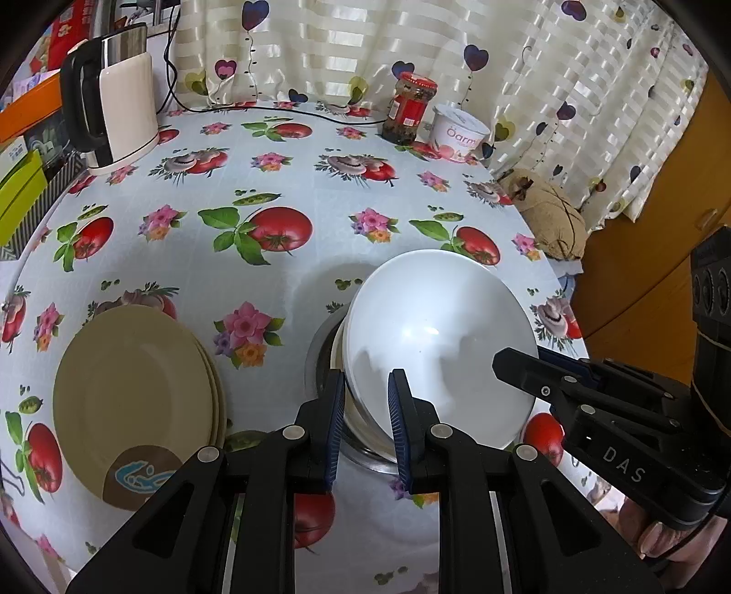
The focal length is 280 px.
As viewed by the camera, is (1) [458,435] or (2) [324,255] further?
(2) [324,255]

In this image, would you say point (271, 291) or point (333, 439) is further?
point (271, 291)

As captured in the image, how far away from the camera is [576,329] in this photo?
0.300 meters

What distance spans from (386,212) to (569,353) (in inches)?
11.55

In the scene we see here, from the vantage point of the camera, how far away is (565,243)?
550 mm

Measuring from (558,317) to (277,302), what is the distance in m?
0.345

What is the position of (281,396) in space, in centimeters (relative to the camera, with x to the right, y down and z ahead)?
(-5.9, 6.5, 19.1)

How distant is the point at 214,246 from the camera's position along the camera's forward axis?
242mm

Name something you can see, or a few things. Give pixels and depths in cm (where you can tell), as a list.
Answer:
- brown cushion (548, 215): 54.4 cm
- yoghurt tub (459, 133): 40.4 cm
- white kettle (119, 105)
- steel bowl (361, 446)
- red-lidded jar (409, 108): 37.7 cm

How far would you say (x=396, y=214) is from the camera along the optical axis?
32.6 centimetres

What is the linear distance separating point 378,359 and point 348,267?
135mm

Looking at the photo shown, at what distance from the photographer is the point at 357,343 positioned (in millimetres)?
134

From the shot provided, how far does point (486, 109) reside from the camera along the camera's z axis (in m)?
0.442

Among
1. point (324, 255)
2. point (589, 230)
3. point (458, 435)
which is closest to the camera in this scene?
point (458, 435)

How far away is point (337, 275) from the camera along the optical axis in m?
0.258

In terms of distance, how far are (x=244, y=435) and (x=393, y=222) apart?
0.266 m

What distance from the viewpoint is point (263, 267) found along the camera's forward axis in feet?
0.800

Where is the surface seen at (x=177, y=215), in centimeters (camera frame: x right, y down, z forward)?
(-20.6, -10.1, 25.0)
